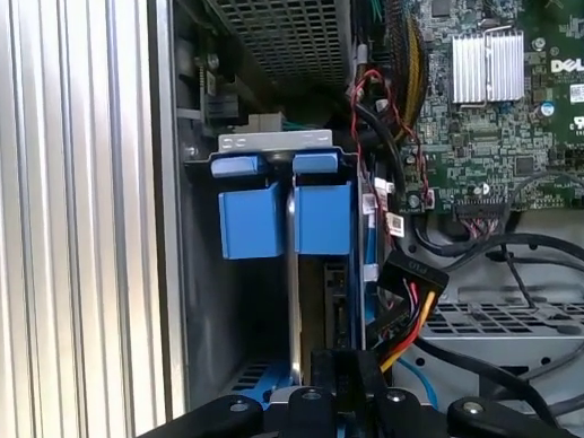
**How far from the camera would you say the disk at pixel x=323, y=220 is? In cm, please. Round it. Reply in plain English.**
Along the camera's viewing axis, the disk at pixel x=323, y=220 is 17 cm out.

**When you look at this picture and think about how far things are from the camera, which would you say is nearer, pixel x=372, y=98 or pixel x=215, y=332? Reply in plain English.**
In this photo, of pixel x=372, y=98 and pixel x=215, y=332, the one closer to the camera is pixel x=215, y=332.

**Could you estimate how far pixel x=193, y=145 is from the camera? In cm, please. Round it. Reply in plain English.**
From where the picture was taken, pixel x=193, y=145 is about 18 cm away.

